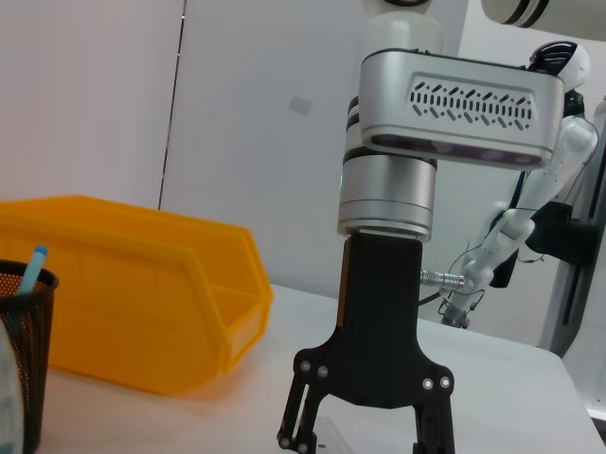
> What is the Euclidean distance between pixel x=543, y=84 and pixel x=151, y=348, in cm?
32.3 centimeters.
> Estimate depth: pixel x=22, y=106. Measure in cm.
59.1 centimeters.
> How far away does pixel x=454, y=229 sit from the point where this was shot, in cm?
239.3 centimeters.
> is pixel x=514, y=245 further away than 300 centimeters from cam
No.
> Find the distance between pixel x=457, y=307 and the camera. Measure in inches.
77.8 inches.
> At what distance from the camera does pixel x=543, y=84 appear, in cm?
24.1 centimeters.
